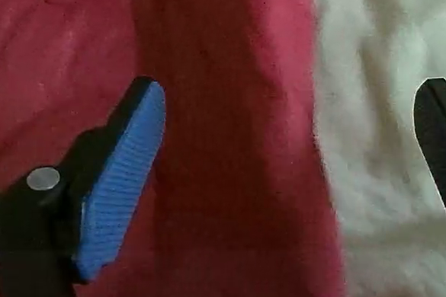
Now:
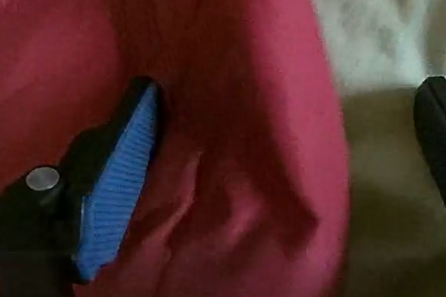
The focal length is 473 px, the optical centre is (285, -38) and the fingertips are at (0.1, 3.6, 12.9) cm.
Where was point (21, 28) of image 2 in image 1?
[58, 133]
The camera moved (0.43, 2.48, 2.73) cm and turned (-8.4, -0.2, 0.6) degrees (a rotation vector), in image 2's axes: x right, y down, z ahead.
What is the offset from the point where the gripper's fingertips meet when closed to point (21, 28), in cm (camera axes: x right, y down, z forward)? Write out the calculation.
In image 1: (58, 133)
Lens distortion: significant, but it mostly cancels in the depth
Without the rotation = (58, 133) rotated by (8.4, 0.2, -0.6) degrees = (71, 60)
Parallax in x = 71 - 21 = 50 px
Pixels from centre = 71 - 285 = -214 px
Depth = (focal length * move right - pixels from centre * move ahead) / parallax = (473 * 0.43 - (-214) * 2.73) / 50 = (203.39 - (-584.22)) / 50 = 787.61 / 50 = 15.8 cm
Right of the camera ~ -10.0 cm
Down from the camera ~ 2.5 cm
From the fingertips = (right, down, depth) - fingertips = (-10.0, 2.5, 15.8) - (0.1, 3.6, 12.9) = (-10.1, -1.1, 2.9) cm
Would the fingertips close on that exact spot? no
